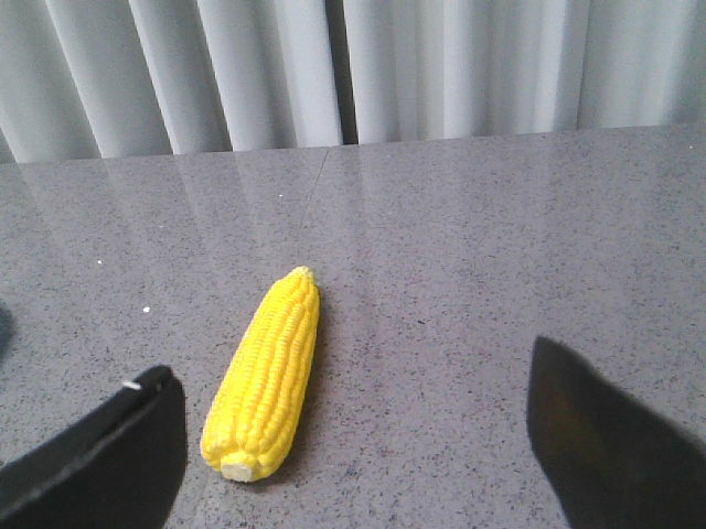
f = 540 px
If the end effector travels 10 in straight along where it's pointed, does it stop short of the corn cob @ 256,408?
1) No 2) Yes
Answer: 1
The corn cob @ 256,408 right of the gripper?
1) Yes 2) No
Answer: 2
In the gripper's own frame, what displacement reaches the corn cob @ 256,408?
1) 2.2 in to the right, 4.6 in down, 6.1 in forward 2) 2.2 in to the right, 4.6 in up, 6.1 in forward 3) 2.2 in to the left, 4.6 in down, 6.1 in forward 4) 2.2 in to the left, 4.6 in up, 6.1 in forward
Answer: 3
